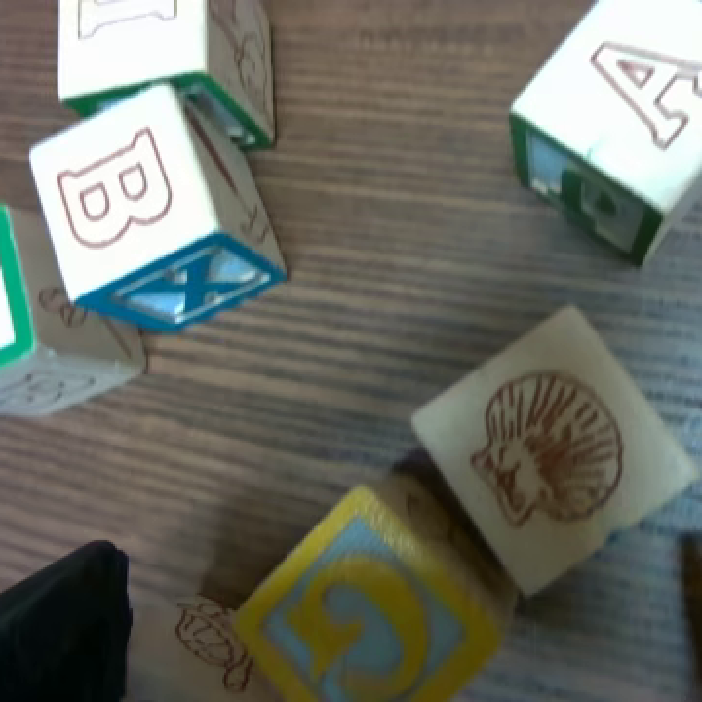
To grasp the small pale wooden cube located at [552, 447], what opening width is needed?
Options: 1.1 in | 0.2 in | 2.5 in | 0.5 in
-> 1.1 in
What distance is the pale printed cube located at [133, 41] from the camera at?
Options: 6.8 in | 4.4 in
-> 4.4 in
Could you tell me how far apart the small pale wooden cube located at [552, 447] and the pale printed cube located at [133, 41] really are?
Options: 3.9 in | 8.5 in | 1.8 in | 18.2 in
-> 3.9 in
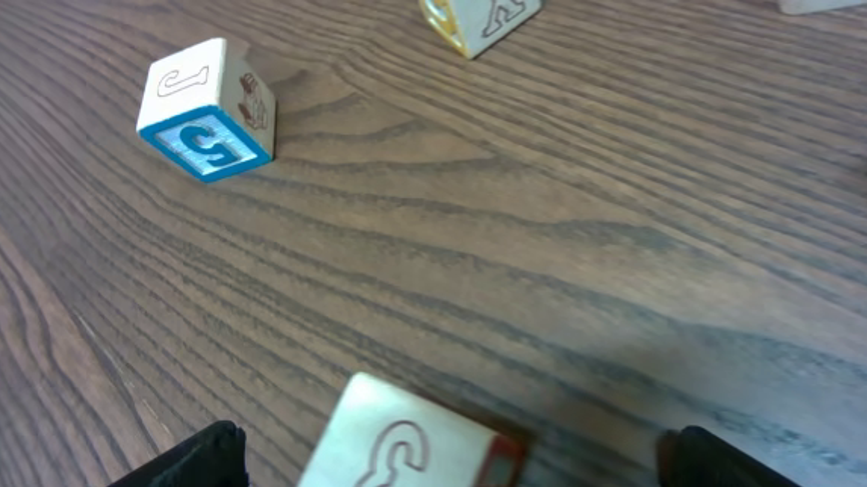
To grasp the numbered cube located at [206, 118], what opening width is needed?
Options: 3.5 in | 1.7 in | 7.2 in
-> 1.7 in
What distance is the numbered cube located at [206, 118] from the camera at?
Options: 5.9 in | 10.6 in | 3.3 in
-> 5.9 in
